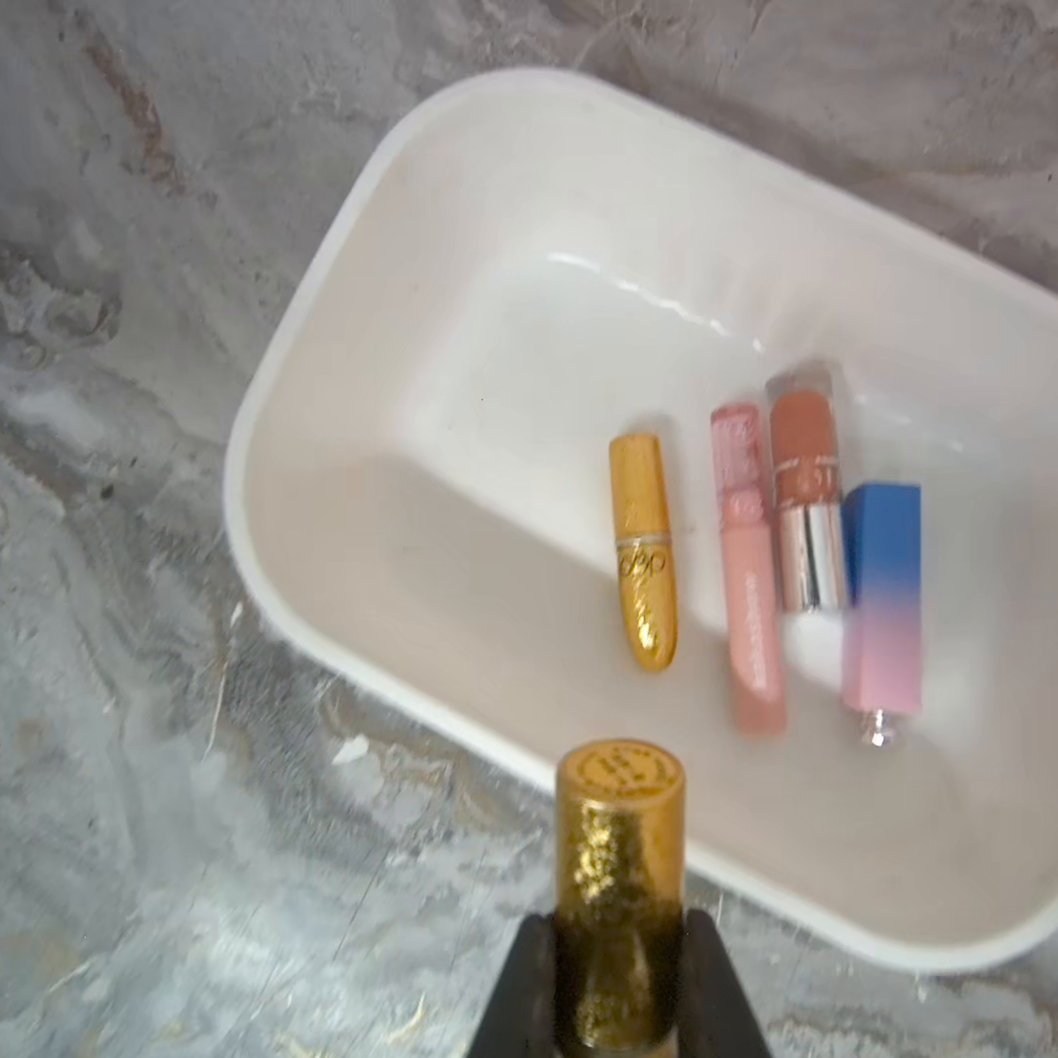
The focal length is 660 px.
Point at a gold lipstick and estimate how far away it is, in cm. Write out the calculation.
Location: (621, 778)
Edges: (556, 955), (678, 956)
Apparent size = √((678 - 556)² + (956 - 955)²) = 122 px
True size ≈ 1.6 cm
Distance = focal length × true size / apparent size = 660 × 1.6 / 122 = 8.7 cm
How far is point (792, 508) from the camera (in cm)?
21.8
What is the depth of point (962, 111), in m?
0.256
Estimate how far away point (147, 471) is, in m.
0.242
